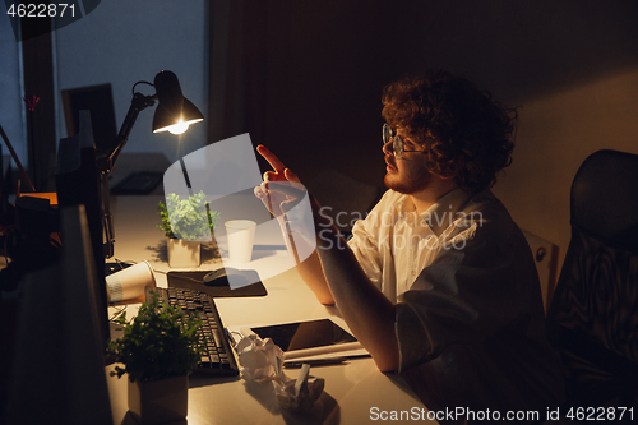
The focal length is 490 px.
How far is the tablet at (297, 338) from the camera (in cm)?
107.2
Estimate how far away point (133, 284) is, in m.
1.180
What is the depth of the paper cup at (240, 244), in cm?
155.8
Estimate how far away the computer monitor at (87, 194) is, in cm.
81.0
